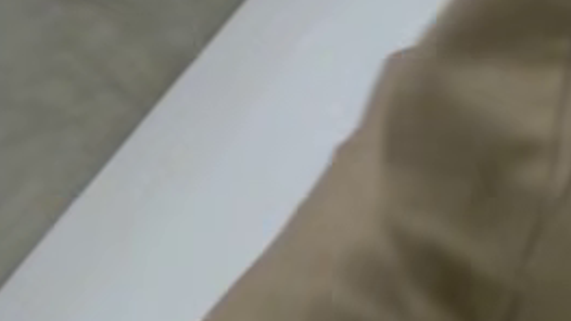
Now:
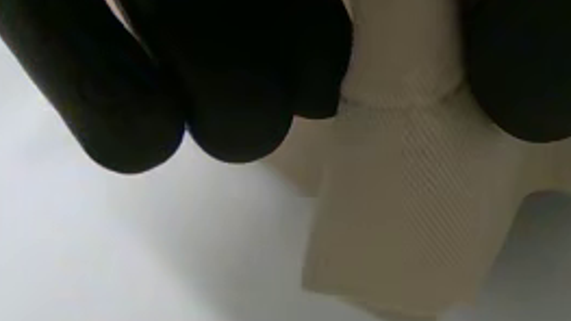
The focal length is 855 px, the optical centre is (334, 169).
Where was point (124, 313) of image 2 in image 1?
out of view
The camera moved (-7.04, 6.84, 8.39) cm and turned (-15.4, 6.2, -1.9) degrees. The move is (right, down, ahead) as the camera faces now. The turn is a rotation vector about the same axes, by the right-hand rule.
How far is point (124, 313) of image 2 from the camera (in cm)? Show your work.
Same point in image 1: out of view, so can't triangulate
Depth by eye ~ 22.7 cm
